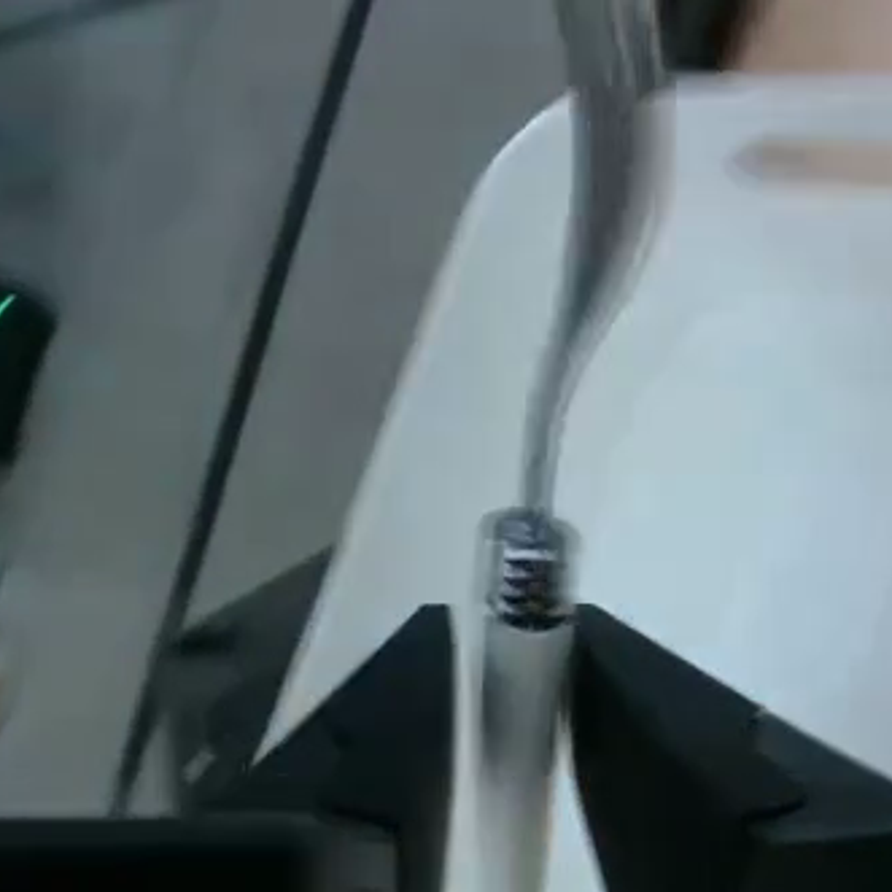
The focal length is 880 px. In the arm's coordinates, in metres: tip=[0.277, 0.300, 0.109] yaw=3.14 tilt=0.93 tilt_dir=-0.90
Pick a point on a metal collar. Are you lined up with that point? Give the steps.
Metal collar: pixel (526, 567)
Spot straight below the gripper: (797, 705)
Offset right in the image ≈ 0.014 m (measured parallel to the ground, though from here the point appears left of the landing spot)
Offset up in the image ≈ 0.005 m
Image right, in the arm's axes = (cos(yaw), sin(yaw)) = (cos(3.14), sin(3.14)) = (-1.000, 0.002)
Image up, in the arm's axes = (-sin(yaw), cos(yaw)) = (-0.002, -1.000)
Move = offset right · image right + offset up · image up = 0.014 · (-1.000, 0.002) + 0.005 · (-0.002, -1.000) = (-0.014, -0.005) m
Goal = tip + move = (0.277, 0.300) + (-0.014, -0.005) = (0.263, 0.295) m
Length of the move = √((-0.014)² + (-0.005)²) = 0.015 m
Lined up (within 0.02 m)? 0.015 < 0.02, so yes
